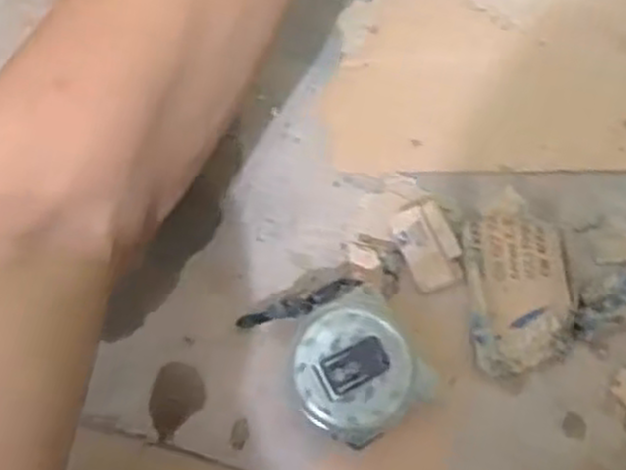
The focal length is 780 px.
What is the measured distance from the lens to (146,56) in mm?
302

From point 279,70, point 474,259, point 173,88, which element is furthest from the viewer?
point 279,70

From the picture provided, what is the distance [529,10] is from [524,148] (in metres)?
0.08

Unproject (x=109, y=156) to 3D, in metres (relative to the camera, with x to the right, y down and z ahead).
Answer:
(-0.076, -0.029, 0.296)

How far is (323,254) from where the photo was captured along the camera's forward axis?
1.315 ft

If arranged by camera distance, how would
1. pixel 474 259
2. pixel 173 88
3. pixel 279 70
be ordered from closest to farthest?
pixel 173 88 → pixel 474 259 → pixel 279 70

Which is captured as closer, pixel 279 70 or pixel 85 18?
pixel 85 18

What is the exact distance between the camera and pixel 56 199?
0.28 metres

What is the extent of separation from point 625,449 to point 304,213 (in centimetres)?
19.8

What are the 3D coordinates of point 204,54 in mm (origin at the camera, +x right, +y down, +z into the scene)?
(-43, -71, 312)

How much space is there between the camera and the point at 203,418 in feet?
1.25

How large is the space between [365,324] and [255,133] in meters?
0.13

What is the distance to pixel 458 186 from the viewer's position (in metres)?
0.41

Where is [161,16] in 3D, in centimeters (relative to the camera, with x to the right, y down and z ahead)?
(-5.8, -8.4, 30.6)

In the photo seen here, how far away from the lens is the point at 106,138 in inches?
11.63

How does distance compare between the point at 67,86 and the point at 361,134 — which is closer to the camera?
the point at 67,86

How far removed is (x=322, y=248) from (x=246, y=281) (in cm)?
4.2

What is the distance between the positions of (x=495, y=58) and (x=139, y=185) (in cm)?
21.7

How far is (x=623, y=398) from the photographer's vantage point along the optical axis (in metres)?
0.38

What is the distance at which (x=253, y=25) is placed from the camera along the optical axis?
0.33 metres

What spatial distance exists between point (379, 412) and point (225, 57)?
0.17 metres

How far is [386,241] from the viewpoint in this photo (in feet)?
1.29

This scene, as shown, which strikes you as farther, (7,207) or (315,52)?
(315,52)
